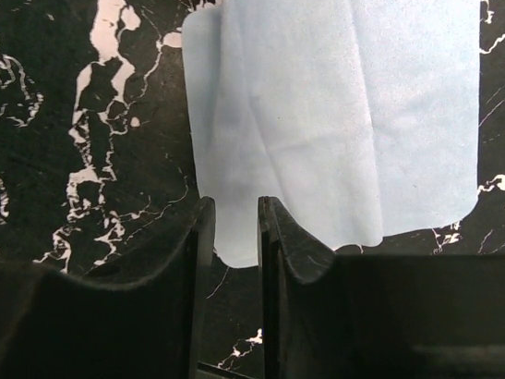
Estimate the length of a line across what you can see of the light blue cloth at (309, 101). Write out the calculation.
Actual size ≈ 12.4 cm
Opposite edges: (190, 117), (478, 80)
Size in pixels = √((478 − 190)² + (117 − 80)²) = 290 px
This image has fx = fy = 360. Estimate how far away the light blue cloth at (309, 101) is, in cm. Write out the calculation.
Distance from the camera = focal length × actual size / size in pixels = 360 × 12.4 / 290 = 15.4 cm
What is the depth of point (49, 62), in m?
0.148
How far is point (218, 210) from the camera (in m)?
0.182
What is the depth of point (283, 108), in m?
0.157
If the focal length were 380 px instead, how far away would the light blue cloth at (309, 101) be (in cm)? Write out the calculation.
Distance from the camera = focal length × actual size / size in pixels = 380 × 12.4 / 290 = 16.2 cm
